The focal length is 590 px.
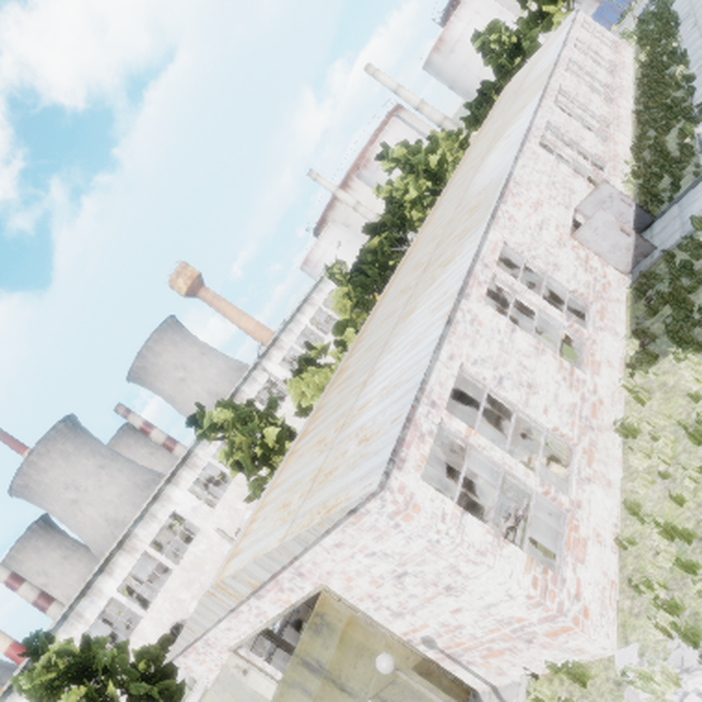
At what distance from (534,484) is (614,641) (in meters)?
3.01

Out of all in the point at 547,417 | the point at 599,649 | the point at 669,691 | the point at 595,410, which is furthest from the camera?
the point at 595,410

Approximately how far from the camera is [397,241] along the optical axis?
52.3 metres

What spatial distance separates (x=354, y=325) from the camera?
43548 millimetres

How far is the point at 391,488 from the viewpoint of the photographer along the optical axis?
32.7 ft

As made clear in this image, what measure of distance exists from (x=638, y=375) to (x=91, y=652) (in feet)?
67.0

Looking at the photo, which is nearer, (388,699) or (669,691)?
(669,691)

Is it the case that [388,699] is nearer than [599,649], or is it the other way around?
[599,649]

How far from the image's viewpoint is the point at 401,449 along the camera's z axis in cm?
1066

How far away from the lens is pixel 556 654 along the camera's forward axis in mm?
10720

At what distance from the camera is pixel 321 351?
35326 mm

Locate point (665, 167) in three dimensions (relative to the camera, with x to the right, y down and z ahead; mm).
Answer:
(10978, -6315, 24064)

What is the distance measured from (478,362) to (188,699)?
1313 inches

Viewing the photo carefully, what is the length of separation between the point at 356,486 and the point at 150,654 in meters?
15.0

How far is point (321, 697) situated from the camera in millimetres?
10742

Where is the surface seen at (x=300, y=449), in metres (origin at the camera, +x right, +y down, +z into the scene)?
(-1.43, 2.75, 16.13)

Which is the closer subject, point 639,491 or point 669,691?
point 669,691

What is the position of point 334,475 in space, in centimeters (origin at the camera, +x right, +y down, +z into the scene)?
(-37, 254, 1181)

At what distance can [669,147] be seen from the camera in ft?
85.9

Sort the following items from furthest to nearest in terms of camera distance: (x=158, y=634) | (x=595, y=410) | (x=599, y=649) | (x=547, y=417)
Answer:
(x=158, y=634) > (x=595, y=410) > (x=547, y=417) > (x=599, y=649)

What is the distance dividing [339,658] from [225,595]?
3359 millimetres

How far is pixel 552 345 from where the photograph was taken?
17423mm

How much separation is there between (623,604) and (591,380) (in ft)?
20.0
